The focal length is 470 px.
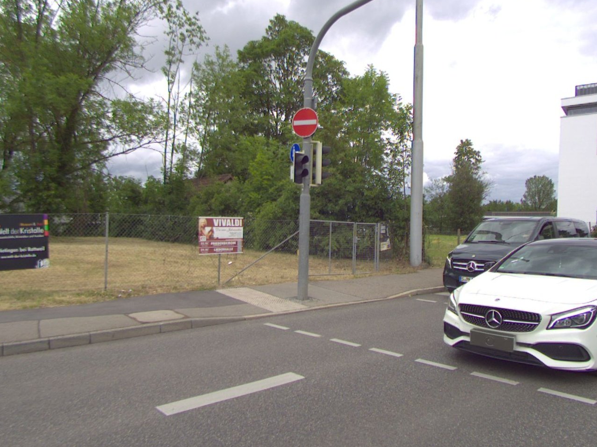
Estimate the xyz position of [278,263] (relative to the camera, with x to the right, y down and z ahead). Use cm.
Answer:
(-67, 128, 1533)

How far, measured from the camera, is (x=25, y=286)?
9444 millimetres

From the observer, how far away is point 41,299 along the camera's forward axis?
8498 millimetres

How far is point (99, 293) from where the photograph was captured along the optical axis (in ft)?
30.0

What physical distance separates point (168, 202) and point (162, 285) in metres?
15.7

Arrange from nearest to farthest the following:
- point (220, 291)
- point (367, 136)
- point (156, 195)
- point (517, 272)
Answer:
point (517, 272)
point (220, 291)
point (367, 136)
point (156, 195)

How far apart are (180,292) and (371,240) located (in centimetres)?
917

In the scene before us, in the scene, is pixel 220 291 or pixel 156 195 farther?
pixel 156 195

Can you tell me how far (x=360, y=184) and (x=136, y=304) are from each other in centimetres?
978

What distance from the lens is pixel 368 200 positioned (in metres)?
16.2

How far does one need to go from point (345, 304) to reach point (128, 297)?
13.9 feet

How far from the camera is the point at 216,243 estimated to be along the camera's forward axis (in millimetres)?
10906

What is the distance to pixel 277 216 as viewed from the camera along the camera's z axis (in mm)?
19573

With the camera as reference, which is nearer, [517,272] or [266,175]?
[517,272]

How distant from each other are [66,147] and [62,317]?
63.2 ft

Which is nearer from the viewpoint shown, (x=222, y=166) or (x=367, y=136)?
(x=367, y=136)

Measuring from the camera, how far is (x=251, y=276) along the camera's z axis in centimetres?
1219

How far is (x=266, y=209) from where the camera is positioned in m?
17.7

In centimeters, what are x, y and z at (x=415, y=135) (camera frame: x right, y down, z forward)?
(390, -283, 1559)

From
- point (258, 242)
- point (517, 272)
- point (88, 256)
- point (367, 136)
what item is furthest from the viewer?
point (258, 242)

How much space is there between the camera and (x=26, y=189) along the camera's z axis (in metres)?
22.2

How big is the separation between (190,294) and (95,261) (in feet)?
19.5

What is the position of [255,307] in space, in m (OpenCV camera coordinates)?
(-0.80, 1.50, 8.67)
